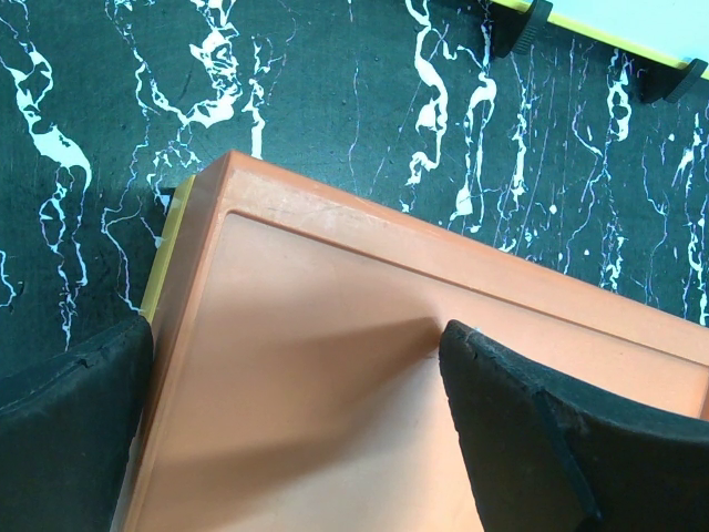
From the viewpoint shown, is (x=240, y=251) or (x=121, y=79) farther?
(x=121, y=79)

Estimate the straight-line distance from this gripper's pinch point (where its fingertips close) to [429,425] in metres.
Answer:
0.05

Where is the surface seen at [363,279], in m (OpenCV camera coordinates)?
(0.002, 0.004, 0.139)

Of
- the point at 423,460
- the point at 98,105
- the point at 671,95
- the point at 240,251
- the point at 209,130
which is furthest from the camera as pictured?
the point at 671,95

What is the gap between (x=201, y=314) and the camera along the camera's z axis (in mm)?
120

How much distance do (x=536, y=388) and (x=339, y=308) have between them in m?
0.06

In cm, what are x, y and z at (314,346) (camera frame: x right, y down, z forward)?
(-1.2, 2.3, 13.5)

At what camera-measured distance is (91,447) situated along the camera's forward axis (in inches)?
3.86

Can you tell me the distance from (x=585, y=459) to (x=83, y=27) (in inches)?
10.51

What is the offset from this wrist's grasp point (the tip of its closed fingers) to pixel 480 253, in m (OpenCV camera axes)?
(0.057, -0.023, 0.004)

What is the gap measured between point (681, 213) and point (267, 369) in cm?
42.8

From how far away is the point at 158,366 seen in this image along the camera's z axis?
0.12 metres

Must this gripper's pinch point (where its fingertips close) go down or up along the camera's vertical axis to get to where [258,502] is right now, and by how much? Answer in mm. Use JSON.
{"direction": "down", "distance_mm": 49}

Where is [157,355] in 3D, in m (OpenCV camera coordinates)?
(-0.055, 0.025, 0.128)

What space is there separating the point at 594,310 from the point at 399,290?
7.7 cm

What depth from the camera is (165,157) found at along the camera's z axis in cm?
24.5

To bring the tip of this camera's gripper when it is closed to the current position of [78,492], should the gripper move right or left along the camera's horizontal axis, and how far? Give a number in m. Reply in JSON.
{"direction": "left", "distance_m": 0.038}

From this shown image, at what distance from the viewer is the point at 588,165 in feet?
1.24

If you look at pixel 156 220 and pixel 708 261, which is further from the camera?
pixel 708 261

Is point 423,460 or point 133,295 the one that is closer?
point 423,460

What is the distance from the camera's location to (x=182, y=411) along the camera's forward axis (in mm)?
121

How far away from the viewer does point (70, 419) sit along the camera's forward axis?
0.291 ft

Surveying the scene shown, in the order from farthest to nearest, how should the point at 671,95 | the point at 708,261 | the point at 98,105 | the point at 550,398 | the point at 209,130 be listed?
the point at 708,261 > the point at 671,95 > the point at 209,130 > the point at 98,105 > the point at 550,398

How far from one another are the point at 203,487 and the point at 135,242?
15.6 cm

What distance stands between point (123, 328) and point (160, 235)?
0.13 metres

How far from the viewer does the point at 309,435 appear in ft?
0.45

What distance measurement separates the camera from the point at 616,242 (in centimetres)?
39.9
